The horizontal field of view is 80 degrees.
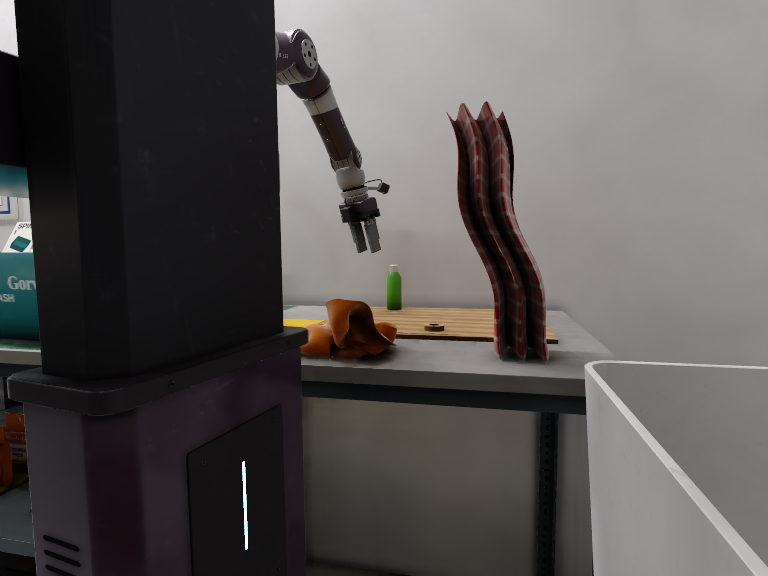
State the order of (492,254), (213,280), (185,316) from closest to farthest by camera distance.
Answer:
1. (185,316)
2. (213,280)
3. (492,254)

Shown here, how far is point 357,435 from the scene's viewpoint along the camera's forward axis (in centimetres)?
138.6

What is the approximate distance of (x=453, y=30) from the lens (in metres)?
1.223

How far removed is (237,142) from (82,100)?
0.436 ft

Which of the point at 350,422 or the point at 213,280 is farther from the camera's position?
the point at 350,422

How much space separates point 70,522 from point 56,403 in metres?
0.083

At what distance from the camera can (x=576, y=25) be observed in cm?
115.8

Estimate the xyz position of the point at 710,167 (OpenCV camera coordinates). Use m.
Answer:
(0.800, -0.295, 1.123)

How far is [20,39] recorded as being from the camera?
1.009ft

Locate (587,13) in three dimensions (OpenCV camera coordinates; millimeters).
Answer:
(511, -689, 1151)

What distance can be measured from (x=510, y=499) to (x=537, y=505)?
0.243ft

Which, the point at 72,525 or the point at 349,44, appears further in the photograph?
the point at 349,44

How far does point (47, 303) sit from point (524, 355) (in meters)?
0.594

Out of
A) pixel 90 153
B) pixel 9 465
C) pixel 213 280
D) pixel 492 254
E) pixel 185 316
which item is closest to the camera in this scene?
pixel 90 153

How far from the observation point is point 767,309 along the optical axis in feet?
3.690

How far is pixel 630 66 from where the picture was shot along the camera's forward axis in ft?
3.743

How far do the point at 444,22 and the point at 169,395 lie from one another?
4.044ft

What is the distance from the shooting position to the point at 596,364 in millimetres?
525

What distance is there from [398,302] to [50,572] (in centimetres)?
92.2

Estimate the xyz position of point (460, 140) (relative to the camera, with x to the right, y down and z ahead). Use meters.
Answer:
(0.123, -0.237, 0.738)

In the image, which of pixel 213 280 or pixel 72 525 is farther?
pixel 213 280

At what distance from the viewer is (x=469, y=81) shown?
1226mm

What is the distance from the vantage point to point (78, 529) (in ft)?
1.007
